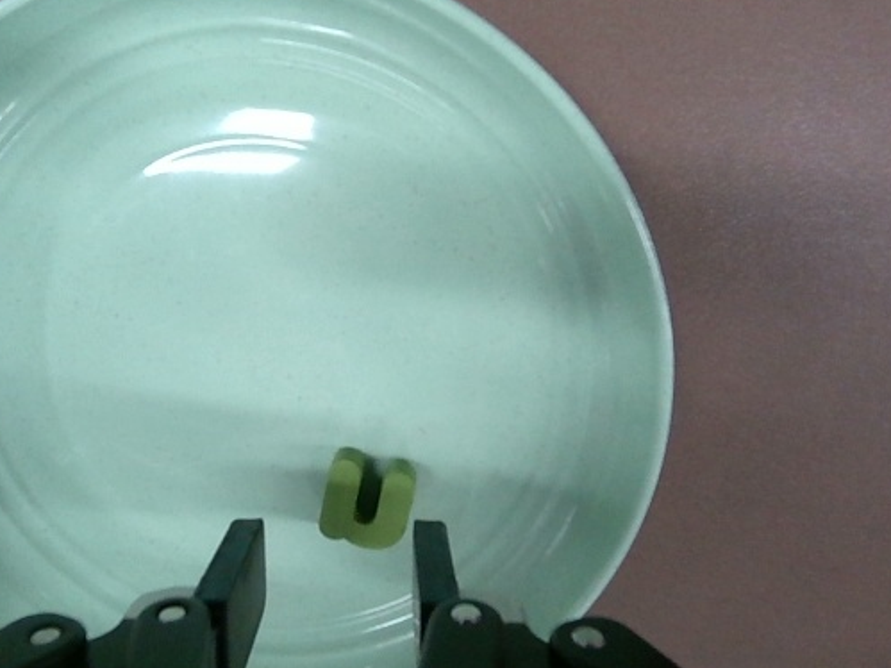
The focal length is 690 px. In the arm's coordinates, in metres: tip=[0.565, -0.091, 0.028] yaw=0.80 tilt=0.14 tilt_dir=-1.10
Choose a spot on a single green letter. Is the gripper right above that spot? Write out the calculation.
Single green letter: at (366, 497)
Where the gripper would land: (343, 538)
Offset right in the picture ≈ 0.006 m
Offset up in the picture ≈ 0.009 m
Picture right, in the arm's axes = (cos(yaw), sin(yaw)) = (cos(0.80), sin(0.80)) = (0.697, 0.717)
Picture up, in the arm's axes = (-sin(yaw), cos(yaw)) = (-0.717, 0.697)
Move = offset right · picture right + offset up · picture up = 0.006 · (0.697, 0.717) + 0.009 · (-0.717, 0.697) = (-0.002, 0.011) m
Goal = tip + move = (0.565, -0.091) + (-0.002, 0.011) = (0.563, -0.080) m
Length of the move = √((-0.002)² + 0.011²) = 0.011 m
Lined up (within 0.02 m)? 0.011 < 0.02, so yes
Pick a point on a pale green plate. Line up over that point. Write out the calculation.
Pale green plate: at (16, 156)
Where the gripper would land: (343, 538)
Offset right in the picture ≈ -0.077 m
Offset up in the picture ≈ 0.101 m
Picture right, in the arm's axes = (cos(yaw), sin(yaw)) = (cos(0.80), sin(0.80)) = (0.697, 0.717)
Picture up, in the arm's axes = (-sin(yaw), cos(yaw)) = (-0.717, 0.697)
Move = offset right · picture right + offset up · picture up = -0.077 · (0.697, 0.717) + 0.101 · (-0.717, 0.697) = (-0.126, 0.015) m
Goal = tip + move = (0.565, -0.091) + (-0.126, 0.015) = (0.439, -0.076) m
Length of the move = √((-0.126)² + 0.015²) = 0.127 m
Lined up already (within 0.02 m)? 0.127 ≥ 0.02, so no
